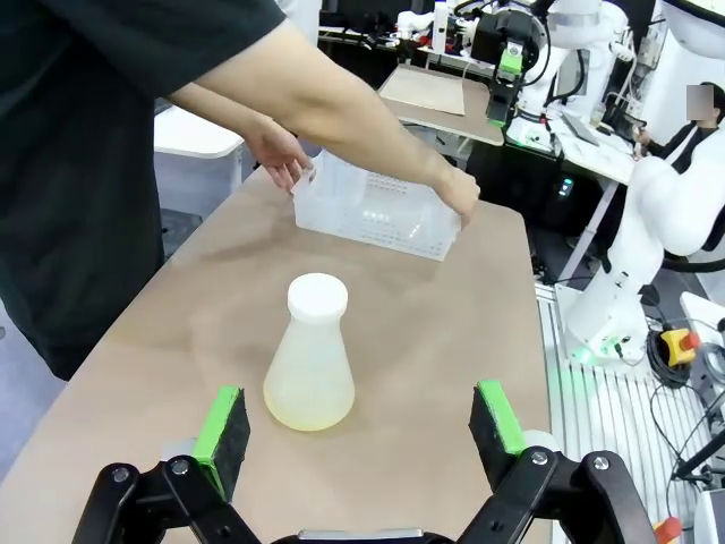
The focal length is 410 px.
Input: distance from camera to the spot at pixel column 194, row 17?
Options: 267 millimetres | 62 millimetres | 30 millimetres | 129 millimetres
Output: 267 millimetres
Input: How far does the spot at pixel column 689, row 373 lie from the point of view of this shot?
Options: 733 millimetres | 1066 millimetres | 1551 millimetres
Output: 733 millimetres
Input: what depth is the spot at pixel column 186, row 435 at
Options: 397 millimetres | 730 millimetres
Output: 397 millimetres
